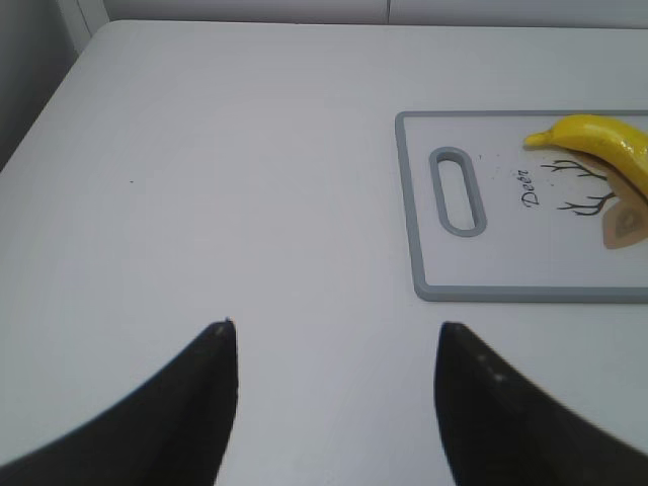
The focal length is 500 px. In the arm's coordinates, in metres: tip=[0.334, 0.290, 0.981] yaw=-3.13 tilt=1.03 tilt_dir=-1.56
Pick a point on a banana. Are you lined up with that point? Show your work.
Banana: at (602, 142)
Spot straight below the gripper: below the picture
Error right in the picture ~ 0.251 m
Error up in the picture ~ 0.302 m
Picture right, in the arm's axes = (cos(yaw), sin(yaw)) = (cos(-3.13), sin(-3.13)) = (-1.000, -0.012)
Picture up, in the arm's axes = (-sin(yaw), cos(yaw)) = (0.012, -1.000)
Move = error right * picture right + error up * picture up = 0.251 * (-1.000, -0.012) + 0.302 * (0.012, -1.000) = (-0.247, -0.305) m
Goal = tip + move = (0.334, 0.290) + (-0.247, -0.305) = (0.087, -0.015) m
Distance to move = sqrt((-0.247)**2 + (-0.305)**2) = 0.392 m
Lined up (within 0.02 m)? 0.392 >= 0.02, so no
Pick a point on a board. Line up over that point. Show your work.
Board: at (527, 294)
Spot straight below the gripper: below the picture
Error right in the picture ~ 0.153 m
Error up in the picture ~ 0.150 m
Picture right, in the arm's axes = (cos(yaw), sin(yaw)) = (cos(-3.13), sin(-3.13)) = (-1.000, -0.012)
Picture up, in the arm's axes = (-sin(yaw), cos(yaw)) = (0.012, -1.000)
Move = error right * picture right + error up * picture up = 0.153 * (-1.000, -0.012) + 0.150 * (0.012, -1.000) = (-0.151, -0.152) m
Goal = tip + move = (0.334, 0.290) + (-0.151, -0.152) = (0.183, 0.138) m
Distance to move = sqrt((-0.151)**2 + (-0.152)**2) = 0.214 m
Lined up before the move (within 0.02 m)? 0.214 >= 0.02, so no
